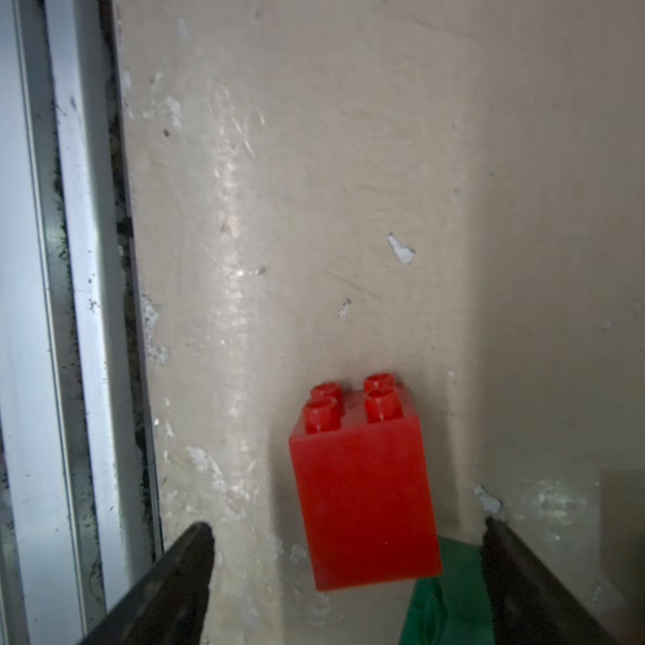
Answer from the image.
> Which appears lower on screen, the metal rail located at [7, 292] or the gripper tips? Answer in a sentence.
The gripper tips are lower in the frame.
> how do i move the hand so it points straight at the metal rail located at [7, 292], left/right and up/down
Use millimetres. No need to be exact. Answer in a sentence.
That's 109 mm to the left and 43 mm up.
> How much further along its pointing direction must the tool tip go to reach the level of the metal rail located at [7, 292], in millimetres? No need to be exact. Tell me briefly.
Estimated 55 mm.
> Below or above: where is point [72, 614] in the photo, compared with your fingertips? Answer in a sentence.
Point [72, 614] appears below the fingertips in the photo.
